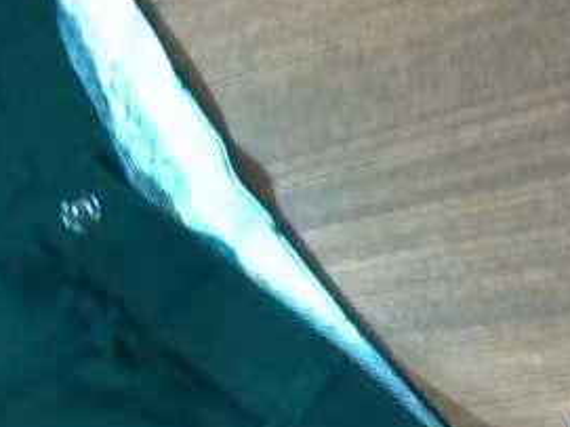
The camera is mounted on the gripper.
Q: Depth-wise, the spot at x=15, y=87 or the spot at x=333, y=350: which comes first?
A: The spot at x=333, y=350 is closer to the camera.
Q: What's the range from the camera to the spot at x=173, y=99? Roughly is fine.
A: I'd say 0.27m.
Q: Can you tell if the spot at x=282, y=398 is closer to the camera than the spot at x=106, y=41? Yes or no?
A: Yes.
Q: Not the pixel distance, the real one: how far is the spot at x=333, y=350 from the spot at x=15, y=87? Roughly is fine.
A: 0.19m
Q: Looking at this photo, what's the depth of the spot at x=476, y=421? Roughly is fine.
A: 0.22m.
